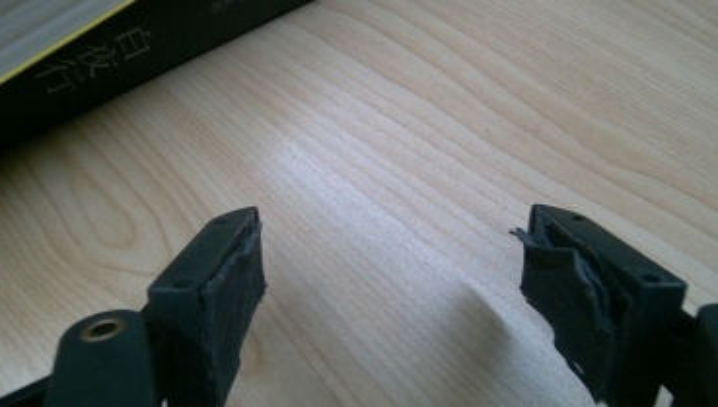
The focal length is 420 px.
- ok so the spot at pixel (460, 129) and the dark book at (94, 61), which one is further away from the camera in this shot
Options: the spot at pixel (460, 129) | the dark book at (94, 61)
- the spot at pixel (460, 129)
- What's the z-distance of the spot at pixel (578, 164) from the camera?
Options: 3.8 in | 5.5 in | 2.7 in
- 5.5 in
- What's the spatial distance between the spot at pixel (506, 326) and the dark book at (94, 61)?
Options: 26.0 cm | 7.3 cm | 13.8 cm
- 13.8 cm
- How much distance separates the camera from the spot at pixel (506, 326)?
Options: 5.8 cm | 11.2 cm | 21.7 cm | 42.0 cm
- 11.2 cm
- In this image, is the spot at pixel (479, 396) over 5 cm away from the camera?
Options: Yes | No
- Yes
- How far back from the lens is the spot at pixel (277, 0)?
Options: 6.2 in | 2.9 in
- 6.2 in
